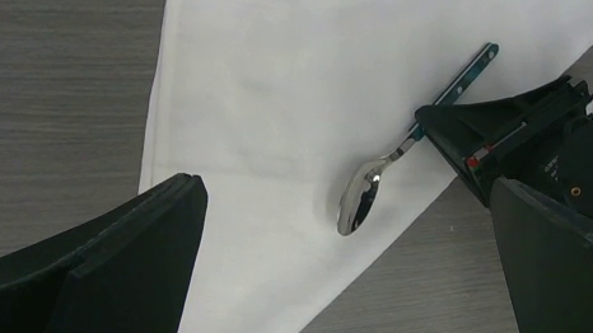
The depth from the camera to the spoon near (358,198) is 389 millimetres.
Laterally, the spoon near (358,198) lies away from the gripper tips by 4 millimetres right.
